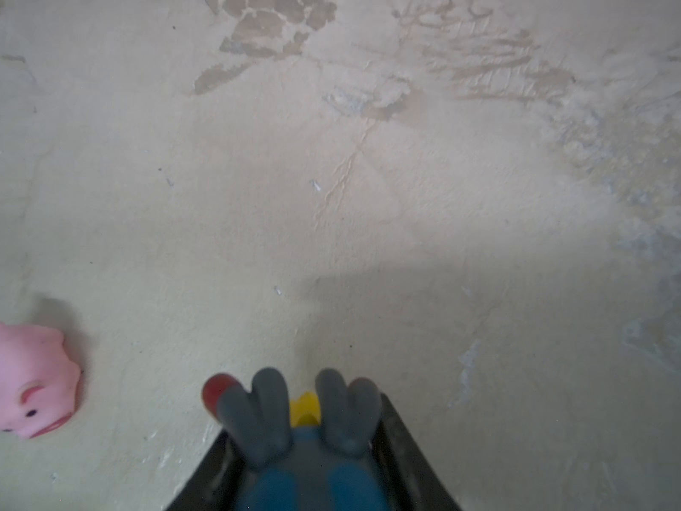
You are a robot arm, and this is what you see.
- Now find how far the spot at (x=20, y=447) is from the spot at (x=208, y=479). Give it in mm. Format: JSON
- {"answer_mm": 143}
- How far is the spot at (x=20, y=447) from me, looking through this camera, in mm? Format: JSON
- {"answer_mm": 122}
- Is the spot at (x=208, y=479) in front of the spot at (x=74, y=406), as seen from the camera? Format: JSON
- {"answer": true}
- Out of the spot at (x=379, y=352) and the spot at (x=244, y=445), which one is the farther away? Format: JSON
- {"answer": "spot at (x=379, y=352)"}
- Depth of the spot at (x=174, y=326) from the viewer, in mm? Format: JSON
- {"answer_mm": 133}
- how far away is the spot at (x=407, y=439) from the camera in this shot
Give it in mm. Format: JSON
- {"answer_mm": 77}
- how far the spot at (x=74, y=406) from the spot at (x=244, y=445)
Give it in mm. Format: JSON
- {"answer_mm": 119}
